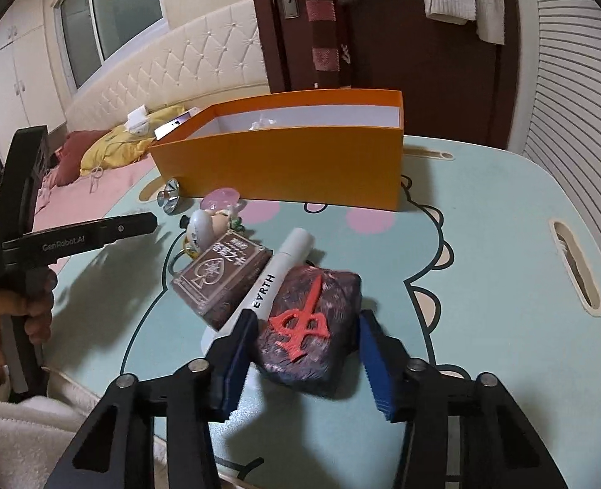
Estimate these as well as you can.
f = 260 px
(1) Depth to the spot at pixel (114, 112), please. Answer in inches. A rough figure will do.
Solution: 41 in.
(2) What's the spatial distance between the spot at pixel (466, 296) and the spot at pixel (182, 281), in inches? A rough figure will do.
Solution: 7 in.
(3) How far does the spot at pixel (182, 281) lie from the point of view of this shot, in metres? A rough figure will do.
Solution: 0.14 m.
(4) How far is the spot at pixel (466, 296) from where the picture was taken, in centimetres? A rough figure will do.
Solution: 13 cm.
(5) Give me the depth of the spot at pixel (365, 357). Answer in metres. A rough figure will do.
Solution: 0.10 m.
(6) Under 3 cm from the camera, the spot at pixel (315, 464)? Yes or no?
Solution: No.
